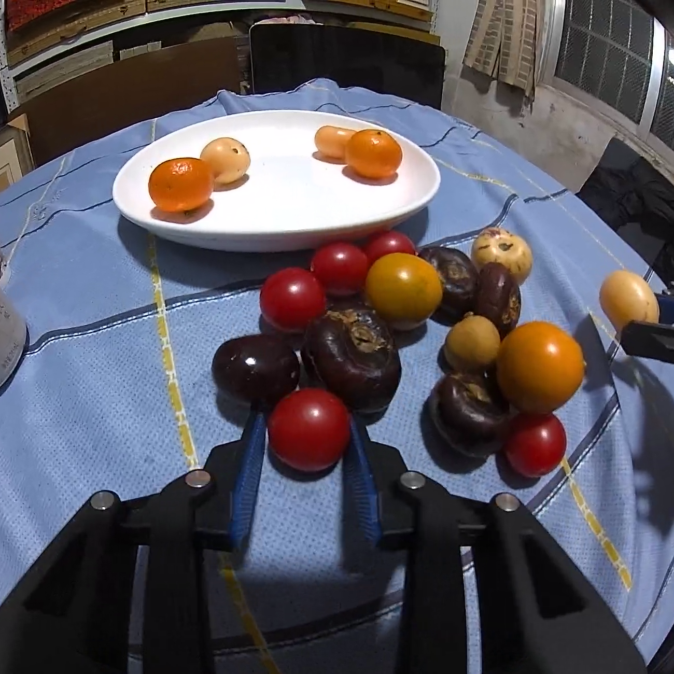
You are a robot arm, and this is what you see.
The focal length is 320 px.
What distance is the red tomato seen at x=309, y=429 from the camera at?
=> around 10.1 centimetres
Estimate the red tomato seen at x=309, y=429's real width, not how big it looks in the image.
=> around 2.8 centimetres
